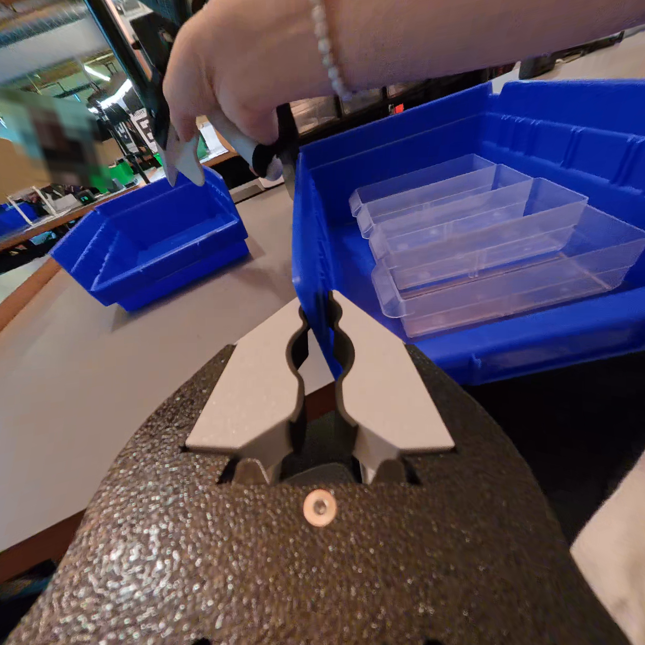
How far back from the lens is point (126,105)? Along the camera's viewing axis, point (126,105) is 130.8 cm out.
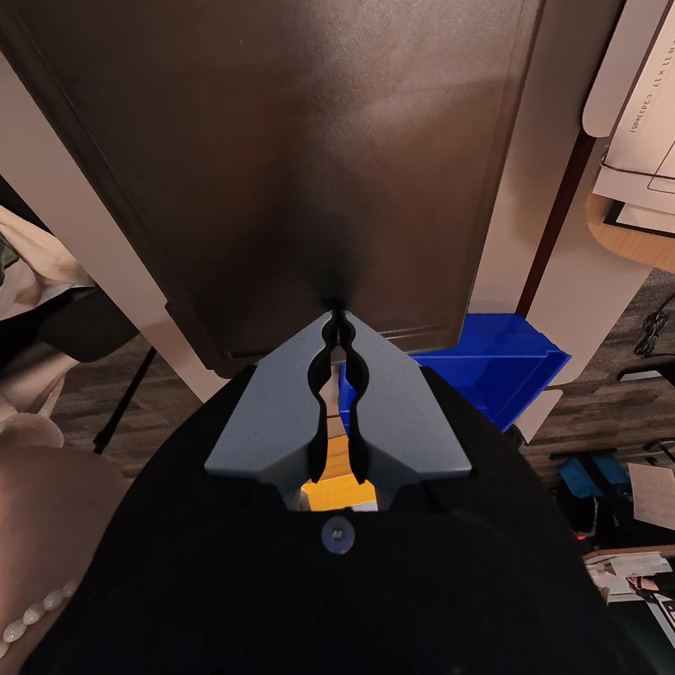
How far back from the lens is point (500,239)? Along the camera's viewing axis, point (500,239) is 36.1 cm out.
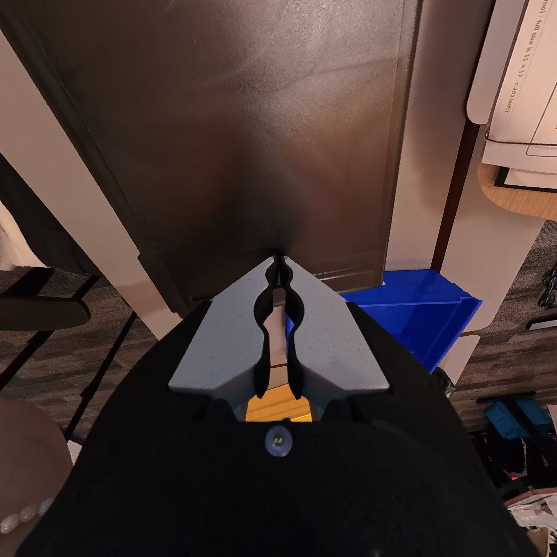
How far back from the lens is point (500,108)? Along the camera's viewing axis, point (500,108) is 19.9 cm out.
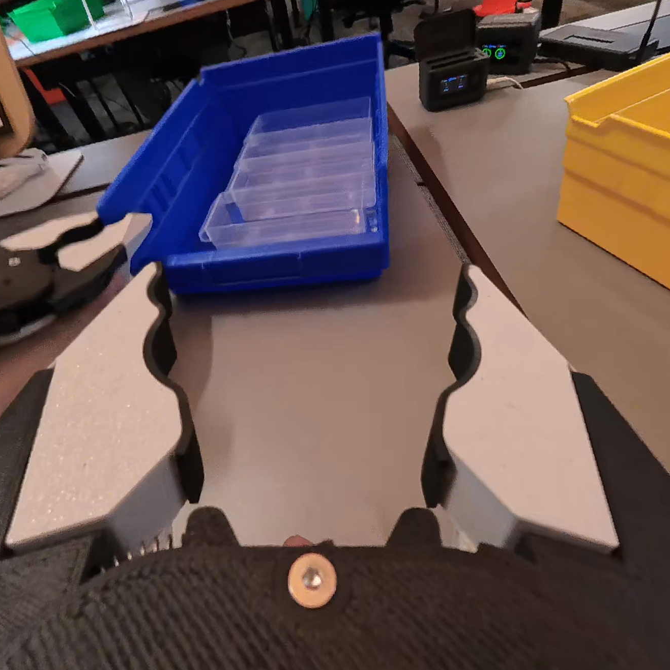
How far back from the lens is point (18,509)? Along the camera's viewing axis, point (18,509) is 6.1 cm out.
